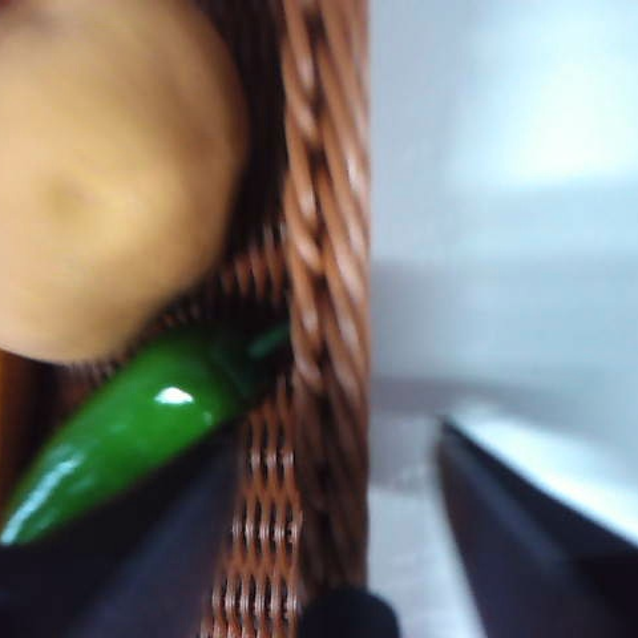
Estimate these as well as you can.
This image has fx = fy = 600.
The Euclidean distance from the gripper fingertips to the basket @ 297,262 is 4.2 centimetres.
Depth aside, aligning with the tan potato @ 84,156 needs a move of 4.9 centimetres left and 5.9 centimetres up.
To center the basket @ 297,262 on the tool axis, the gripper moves 0.9 centimetres left and 4.1 centimetres up.
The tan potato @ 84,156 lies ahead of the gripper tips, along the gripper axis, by 1.3 centimetres.
